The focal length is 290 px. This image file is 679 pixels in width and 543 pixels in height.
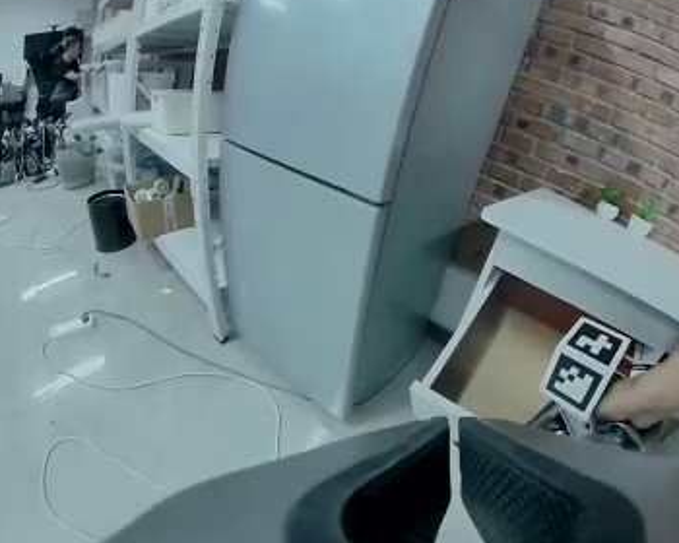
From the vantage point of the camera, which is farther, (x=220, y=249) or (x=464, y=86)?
(x=220, y=249)

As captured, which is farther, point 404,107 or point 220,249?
point 220,249

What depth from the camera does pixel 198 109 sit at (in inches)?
26.75

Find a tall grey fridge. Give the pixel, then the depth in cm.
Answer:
(371,78), 39.5 cm

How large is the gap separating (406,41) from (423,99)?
99 millimetres

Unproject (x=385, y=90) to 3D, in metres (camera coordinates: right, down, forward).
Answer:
(0.050, -0.262, 0.386)

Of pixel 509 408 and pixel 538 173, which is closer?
pixel 509 408

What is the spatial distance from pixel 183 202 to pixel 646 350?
157.2 cm

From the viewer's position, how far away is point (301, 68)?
0.480 meters

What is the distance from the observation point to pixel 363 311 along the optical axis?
0.600m

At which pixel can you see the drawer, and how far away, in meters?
[505,350], 0.465 meters

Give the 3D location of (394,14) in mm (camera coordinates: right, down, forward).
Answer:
(48, -364, 338)

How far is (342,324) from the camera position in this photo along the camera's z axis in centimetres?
63.3

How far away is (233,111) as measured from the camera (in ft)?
2.159

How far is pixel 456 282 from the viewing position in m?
1.006

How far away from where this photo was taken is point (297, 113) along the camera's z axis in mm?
516

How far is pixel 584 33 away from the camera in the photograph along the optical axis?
0.495m

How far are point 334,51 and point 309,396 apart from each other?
867 millimetres

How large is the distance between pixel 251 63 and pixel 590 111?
87.9cm
